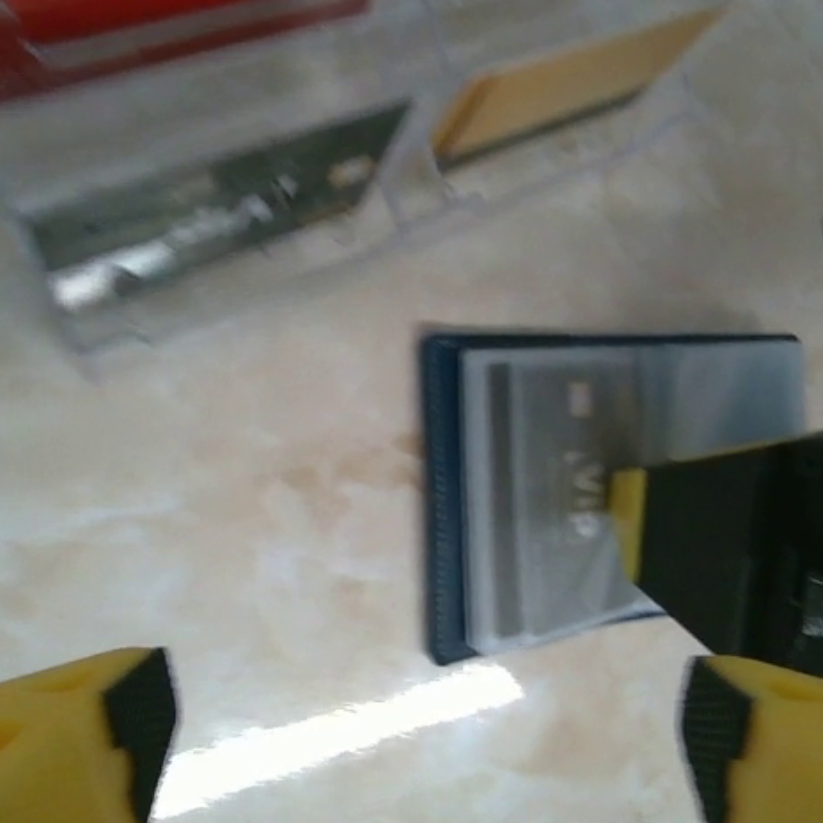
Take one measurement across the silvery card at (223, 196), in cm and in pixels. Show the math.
True size ≈ 8.5 cm
Edges: (46, 269), (402, 123)
Apparent size = sqrt((402 - 46)^2 + (269 - 123)^2) = 385 px
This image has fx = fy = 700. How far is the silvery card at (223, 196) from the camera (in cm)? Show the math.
Depth = focal length * true size / apparent size = 700 * 8.5 / 385 = 15.5 cm
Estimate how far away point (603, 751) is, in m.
0.254
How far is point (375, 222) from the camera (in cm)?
20.7
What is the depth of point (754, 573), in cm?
17.6
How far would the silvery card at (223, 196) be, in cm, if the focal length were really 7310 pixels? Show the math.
Depth = focal length * true size / apparent size = 7310 * 8.5 / 385 = 161.4 cm
